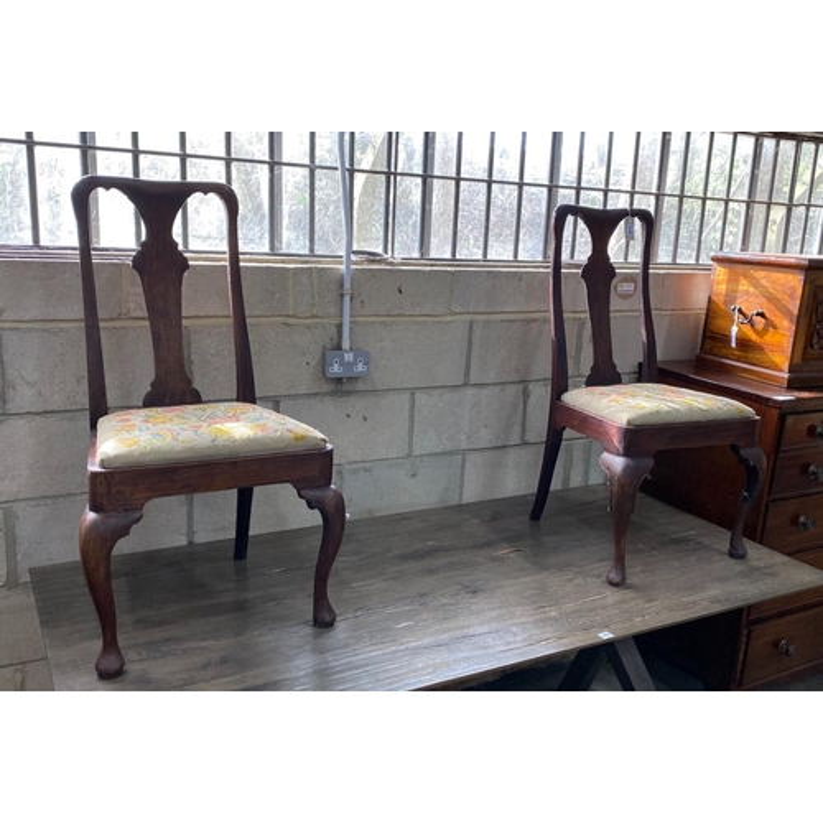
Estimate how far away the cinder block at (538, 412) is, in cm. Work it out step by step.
Opposite edges: (538, 382), (534, 443)
True size ≈ 20.6 cm
Apparent size = √((538 − 534)² + (443 − 382)²) = 61 px
Focal length ≈ 760 px
Distance = focal length × true size ÷ apparent size = 760 × 20.6 ÷ 61 = 256.7 cm
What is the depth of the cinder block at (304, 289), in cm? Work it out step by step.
Opposite edges: (302, 266), (303, 318)
True size ≈ 14.1 cm
Apparent size = √((303 − 302)² + (318 − 266)²) = 52 px
Distance = focal length × true size ÷ apparent size = 760 × 14.1 ÷ 52 = 206.1 cm
